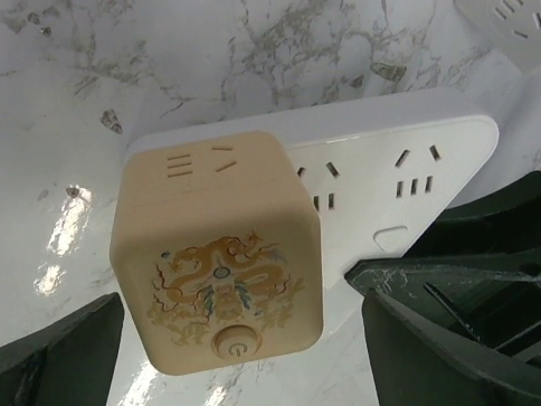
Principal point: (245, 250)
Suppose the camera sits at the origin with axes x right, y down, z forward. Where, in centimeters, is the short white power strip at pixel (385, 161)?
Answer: [5.4, -3.4, 16.8]
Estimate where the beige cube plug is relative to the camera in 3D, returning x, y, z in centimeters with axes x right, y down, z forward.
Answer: [-0.8, -0.1, 11.4]
